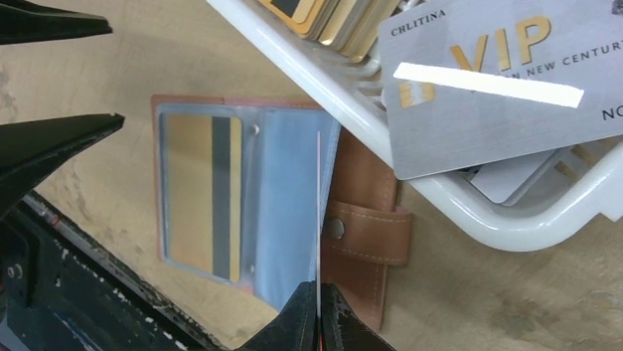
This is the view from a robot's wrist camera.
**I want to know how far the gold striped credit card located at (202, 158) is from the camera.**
8.9 inches

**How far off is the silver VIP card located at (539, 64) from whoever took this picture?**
4.6 inches

